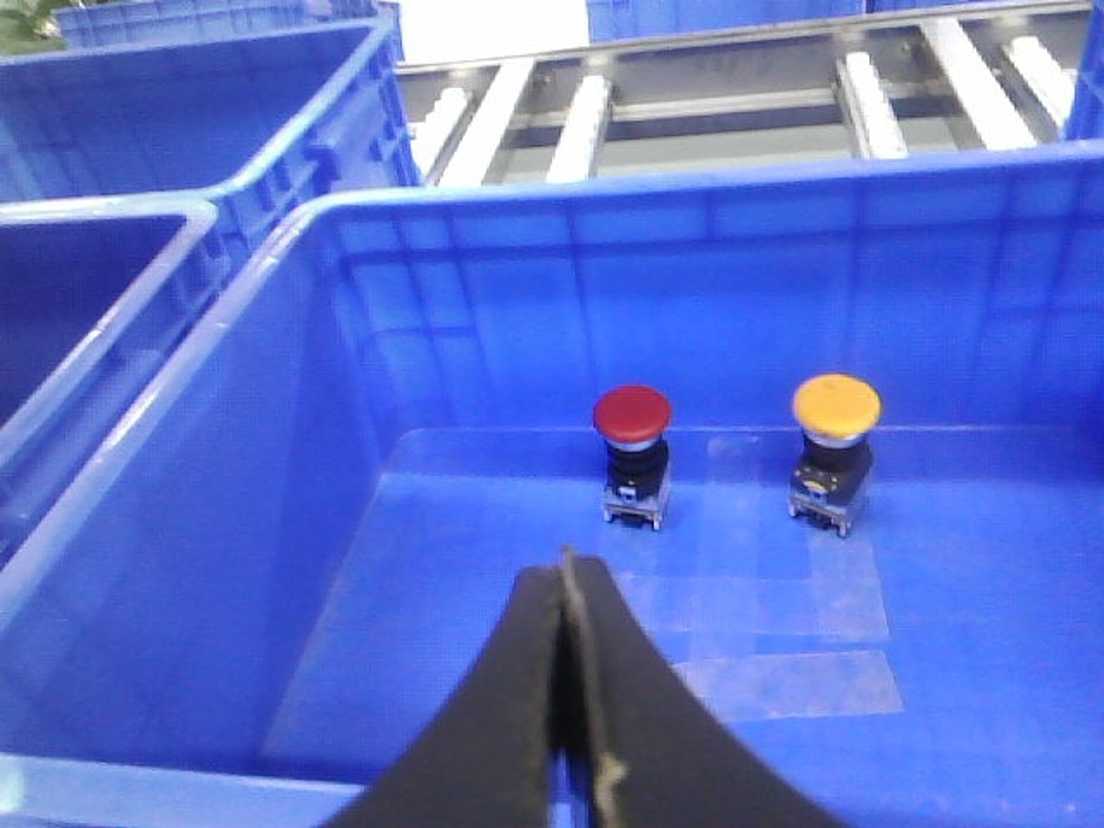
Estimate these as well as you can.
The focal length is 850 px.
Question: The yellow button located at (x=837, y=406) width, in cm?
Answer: 4 centimeters.

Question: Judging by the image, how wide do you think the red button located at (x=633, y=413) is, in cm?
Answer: 4 centimeters.

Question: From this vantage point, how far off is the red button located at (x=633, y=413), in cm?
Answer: 42 centimeters.

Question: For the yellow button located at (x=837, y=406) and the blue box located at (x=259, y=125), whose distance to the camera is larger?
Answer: The blue box.

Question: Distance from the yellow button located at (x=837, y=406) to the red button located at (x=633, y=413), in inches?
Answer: 4 inches.

